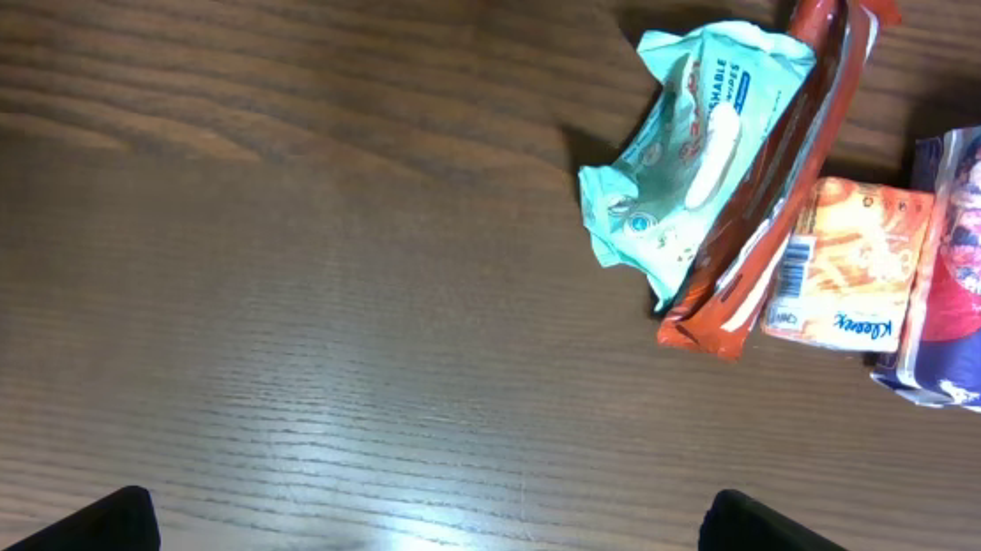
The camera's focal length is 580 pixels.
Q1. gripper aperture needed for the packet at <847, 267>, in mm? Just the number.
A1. 54

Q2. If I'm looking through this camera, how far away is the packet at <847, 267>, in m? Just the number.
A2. 0.251

